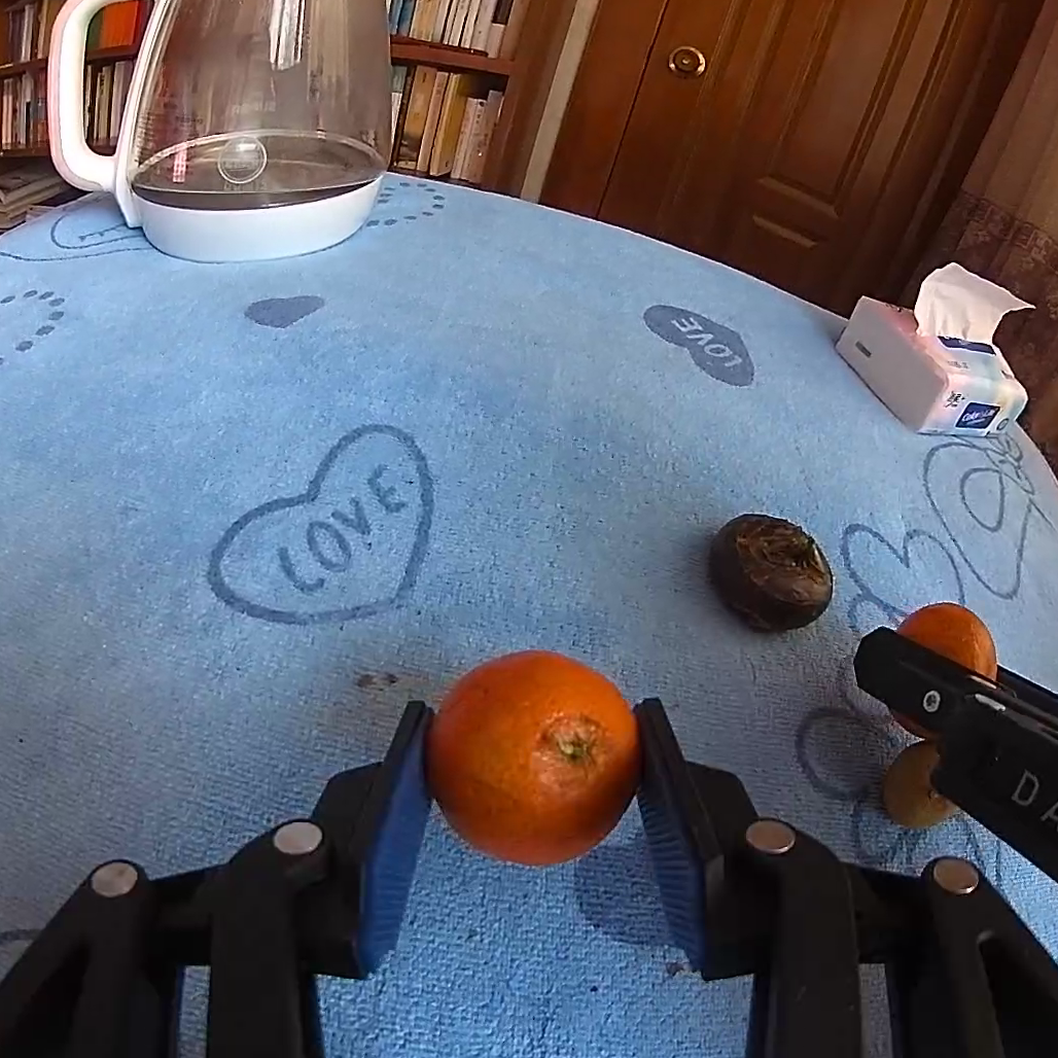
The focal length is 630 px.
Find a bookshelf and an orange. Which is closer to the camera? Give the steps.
Bookshelf: pixel (520, 77), depth ≈ 88.3 cm
Orange: pixel (531, 741), depth ≈ 9.8 cm
Comparison: 9.8 < 88.3
Closer to the camera: orange
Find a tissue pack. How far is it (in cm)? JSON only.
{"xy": [938, 384], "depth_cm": 31.0}
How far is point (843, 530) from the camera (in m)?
0.238
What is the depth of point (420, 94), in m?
0.937
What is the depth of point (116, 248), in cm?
25.1
